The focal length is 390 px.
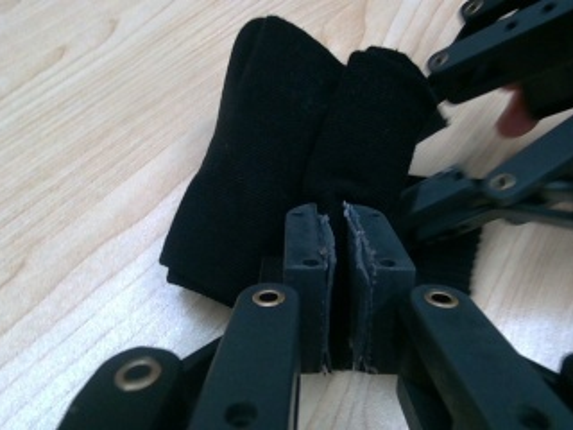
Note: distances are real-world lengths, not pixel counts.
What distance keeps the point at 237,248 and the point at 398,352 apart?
43mm

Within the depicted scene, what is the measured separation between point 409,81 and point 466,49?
52 millimetres

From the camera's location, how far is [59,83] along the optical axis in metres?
0.192

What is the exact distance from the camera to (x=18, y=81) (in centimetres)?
19.2

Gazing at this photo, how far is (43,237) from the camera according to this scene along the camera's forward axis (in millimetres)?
147

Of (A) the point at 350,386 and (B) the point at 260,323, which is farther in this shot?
(A) the point at 350,386

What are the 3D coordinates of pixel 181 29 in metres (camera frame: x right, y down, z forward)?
(-0.059, -0.105, 0.220)

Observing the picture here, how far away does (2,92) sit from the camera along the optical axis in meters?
0.188

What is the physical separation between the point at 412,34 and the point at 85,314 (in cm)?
21.7

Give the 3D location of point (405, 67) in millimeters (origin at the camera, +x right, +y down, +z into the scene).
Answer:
(31, -39, 101)

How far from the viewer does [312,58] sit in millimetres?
102

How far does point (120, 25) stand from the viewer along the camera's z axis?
220 millimetres

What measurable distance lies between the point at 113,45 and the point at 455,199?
0.197 meters

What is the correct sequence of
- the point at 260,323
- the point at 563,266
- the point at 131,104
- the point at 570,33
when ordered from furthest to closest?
the point at 131,104
the point at 563,266
the point at 570,33
the point at 260,323

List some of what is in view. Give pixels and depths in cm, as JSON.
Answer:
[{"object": "folded sock", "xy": [273, 142], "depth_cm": 9.8}]

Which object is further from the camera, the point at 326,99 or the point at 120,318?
the point at 120,318

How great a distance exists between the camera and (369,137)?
0.098m

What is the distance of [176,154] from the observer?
6.69 inches
